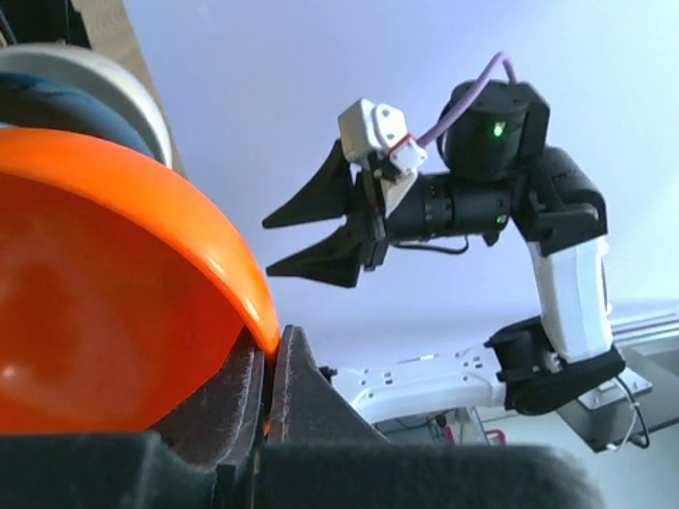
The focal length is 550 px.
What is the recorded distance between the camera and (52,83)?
0.688ft

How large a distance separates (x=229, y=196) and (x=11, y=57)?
0.615 meters

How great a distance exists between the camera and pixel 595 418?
959mm

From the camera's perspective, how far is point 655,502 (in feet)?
9.567

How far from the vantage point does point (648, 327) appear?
1018mm

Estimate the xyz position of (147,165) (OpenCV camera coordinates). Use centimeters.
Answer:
(-4.1, -1.9, 11.6)

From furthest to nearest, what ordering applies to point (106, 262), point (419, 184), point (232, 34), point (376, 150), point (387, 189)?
point (232, 34)
point (419, 184)
point (387, 189)
point (376, 150)
point (106, 262)

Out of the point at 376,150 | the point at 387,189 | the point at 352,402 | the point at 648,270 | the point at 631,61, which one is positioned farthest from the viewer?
the point at 648,270

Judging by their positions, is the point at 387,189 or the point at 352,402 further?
the point at 352,402

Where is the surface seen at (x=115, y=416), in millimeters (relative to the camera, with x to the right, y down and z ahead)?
(-71, 51, 168)

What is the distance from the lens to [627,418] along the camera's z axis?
3.041ft

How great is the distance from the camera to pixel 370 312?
0.987 m

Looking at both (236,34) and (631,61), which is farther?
(631,61)

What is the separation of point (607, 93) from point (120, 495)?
90.8cm

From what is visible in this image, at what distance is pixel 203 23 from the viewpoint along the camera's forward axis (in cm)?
72.2

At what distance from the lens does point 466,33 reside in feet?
2.479

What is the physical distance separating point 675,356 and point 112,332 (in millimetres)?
3799

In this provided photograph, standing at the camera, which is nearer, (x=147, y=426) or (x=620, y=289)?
(x=147, y=426)

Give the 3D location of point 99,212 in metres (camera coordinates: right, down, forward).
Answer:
(-0.065, -0.011, 0.146)

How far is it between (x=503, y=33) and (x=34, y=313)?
74.3 cm

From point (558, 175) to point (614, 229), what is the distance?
0.541 meters

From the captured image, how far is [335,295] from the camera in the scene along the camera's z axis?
37.80 inches

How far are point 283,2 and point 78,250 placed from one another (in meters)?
0.648
